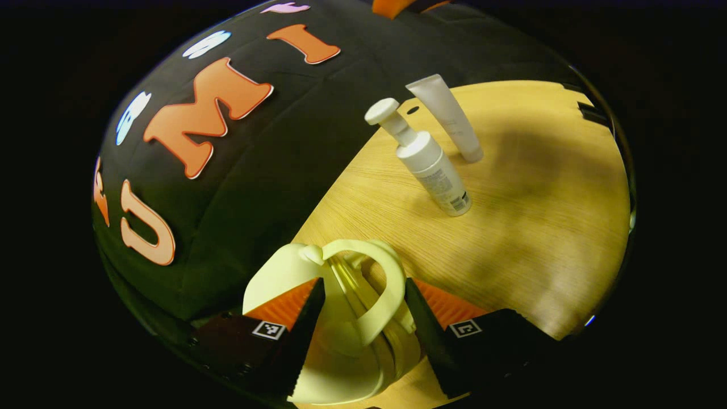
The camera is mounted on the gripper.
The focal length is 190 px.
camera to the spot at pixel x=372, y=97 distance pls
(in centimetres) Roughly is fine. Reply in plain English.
Depth: 55 centimeters.
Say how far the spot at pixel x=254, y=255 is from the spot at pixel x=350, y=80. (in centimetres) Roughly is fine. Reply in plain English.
About 78 centimeters.
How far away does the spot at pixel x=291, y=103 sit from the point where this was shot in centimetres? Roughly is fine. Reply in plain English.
It's 46 centimeters away.
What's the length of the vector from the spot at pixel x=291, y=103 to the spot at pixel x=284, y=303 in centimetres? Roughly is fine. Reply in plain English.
Somewhere around 61 centimeters.
